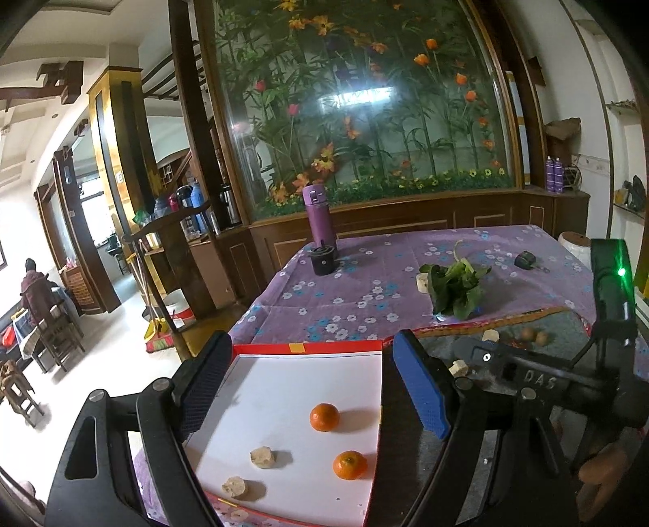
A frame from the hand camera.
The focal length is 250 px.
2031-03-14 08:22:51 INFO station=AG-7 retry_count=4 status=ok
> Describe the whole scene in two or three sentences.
Black gripper jaws reach over a table covered with a purple floral cloth, where a white board with a red rim holds two orange fruits and two small pale pieces. A leafy green bunch and a purple bottle stand farther back on the table. Behind it are a large glass panel with flowers and greenery, wooden beams, and a person seated off to the left.
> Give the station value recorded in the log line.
AG-7
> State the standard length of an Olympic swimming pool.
An Olympic swimming pool is 50 metres long.
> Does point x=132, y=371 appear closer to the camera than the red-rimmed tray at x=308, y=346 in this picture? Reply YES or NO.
NO
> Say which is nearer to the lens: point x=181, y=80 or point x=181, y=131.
Point x=181, y=80
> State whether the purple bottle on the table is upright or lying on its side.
The purple bottle is standing upright.
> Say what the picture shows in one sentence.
The picture shows a gripper's view of a table with orange fruits on a red-rimmed white board, in a room with wooden beams and a large floral glass panel.
